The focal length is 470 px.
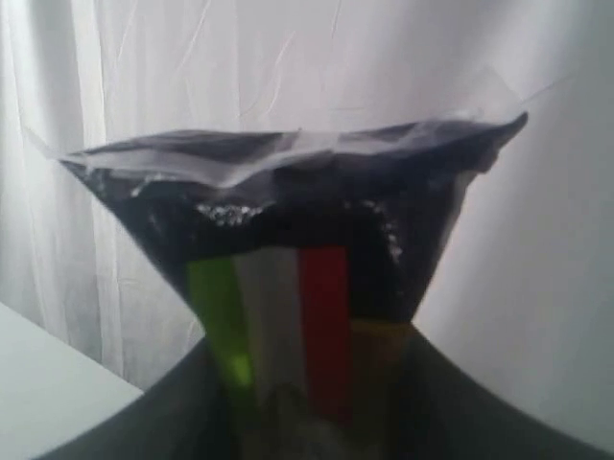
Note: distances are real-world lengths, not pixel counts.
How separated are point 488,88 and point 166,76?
14.28 inches

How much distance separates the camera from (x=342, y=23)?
0.431 meters

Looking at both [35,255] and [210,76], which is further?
[35,255]

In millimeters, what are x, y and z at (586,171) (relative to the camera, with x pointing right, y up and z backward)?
(217, 30, -369)

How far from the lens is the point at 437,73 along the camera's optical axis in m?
0.401

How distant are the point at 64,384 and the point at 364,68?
1.874 feet

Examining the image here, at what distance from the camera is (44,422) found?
588 mm

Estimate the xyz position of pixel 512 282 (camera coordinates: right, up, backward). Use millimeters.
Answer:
(186, -65, -428)

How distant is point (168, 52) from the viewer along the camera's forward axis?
1.804ft

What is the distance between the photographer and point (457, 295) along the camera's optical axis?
18.29 inches

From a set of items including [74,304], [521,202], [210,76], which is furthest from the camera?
[74,304]

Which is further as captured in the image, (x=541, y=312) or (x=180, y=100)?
(x=180, y=100)

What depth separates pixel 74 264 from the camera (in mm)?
759

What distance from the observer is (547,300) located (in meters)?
0.416

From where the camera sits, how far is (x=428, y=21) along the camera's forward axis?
1.295ft

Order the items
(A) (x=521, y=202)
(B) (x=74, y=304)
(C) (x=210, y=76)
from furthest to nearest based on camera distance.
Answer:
(B) (x=74, y=304), (C) (x=210, y=76), (A) (x=521, y=202)

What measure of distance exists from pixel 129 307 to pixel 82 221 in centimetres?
14.8

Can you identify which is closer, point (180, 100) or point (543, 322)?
point (543, 322)

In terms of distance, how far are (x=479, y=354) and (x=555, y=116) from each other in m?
0.242

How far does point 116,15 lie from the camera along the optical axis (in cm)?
57.6

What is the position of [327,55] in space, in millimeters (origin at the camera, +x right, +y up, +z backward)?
(21, 145, -446)

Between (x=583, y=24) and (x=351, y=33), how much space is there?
182 millimetres

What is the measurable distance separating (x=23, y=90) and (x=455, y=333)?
2.127ft
